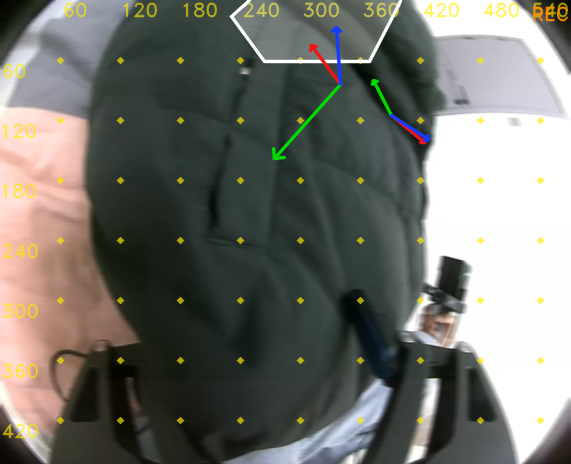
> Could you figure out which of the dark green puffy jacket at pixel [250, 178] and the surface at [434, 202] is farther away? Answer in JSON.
{"value": "surface at [434, 202]"}
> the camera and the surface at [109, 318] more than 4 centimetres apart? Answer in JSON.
{"value": true}
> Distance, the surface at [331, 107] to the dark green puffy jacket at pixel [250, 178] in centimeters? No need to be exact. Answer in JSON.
{"value_cm": 8}
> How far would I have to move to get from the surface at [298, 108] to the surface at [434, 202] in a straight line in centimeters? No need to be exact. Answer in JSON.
{"value_cm": 142}
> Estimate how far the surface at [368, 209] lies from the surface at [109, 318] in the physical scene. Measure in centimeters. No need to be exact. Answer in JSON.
{"value_cm": 16}
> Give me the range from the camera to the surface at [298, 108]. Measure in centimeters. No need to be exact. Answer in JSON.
{"value_cm": 10}
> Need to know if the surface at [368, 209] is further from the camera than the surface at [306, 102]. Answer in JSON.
{"value": true}
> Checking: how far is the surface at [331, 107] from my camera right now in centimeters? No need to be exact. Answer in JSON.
{"value_cm": 12}
